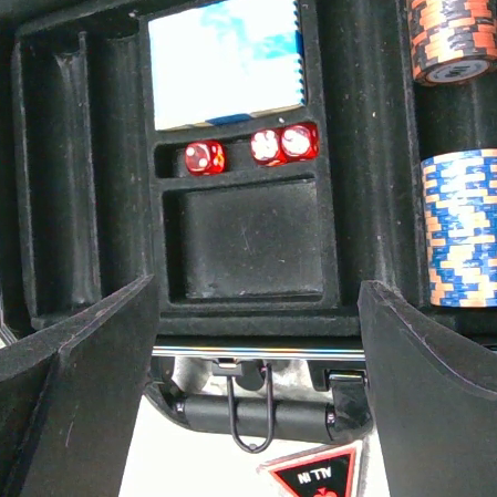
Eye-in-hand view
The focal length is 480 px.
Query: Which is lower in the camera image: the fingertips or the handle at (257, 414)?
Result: The handle at (257, 414).
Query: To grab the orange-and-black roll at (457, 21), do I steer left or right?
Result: Right.
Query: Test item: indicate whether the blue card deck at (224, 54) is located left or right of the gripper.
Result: Left.
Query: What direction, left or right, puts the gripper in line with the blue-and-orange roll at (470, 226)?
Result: Right.
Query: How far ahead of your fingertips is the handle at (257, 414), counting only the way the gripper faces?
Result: Approximately 1.2 cm.
